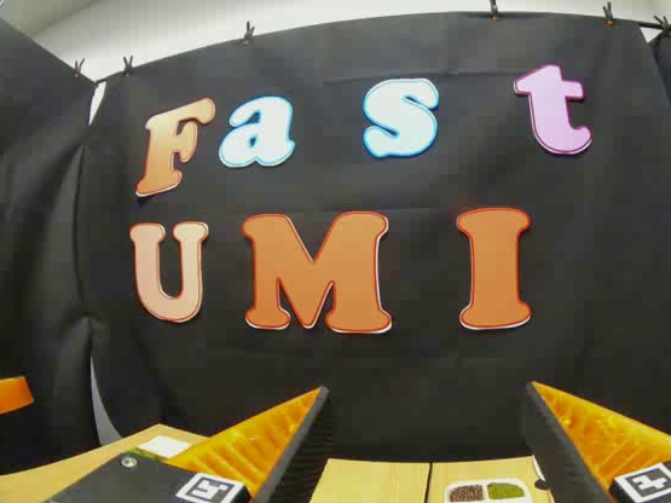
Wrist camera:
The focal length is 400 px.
Give me the range from the camera to point (94, 204).
1059 mm.
Give me the range from the camera to point (473, 417).
782 mm.
Give me the range from the camera to point (351, 276).
873 mm.
Give me the range from the camera to point (339, 450).
861 mm.
Give me the range from the camera to point (434, 100).
863 mm.
Give me the range from the camera to point (397, 373).
835 mm.
Tell me the distance from the viewpoint to point (144, 207).
1027 mm.
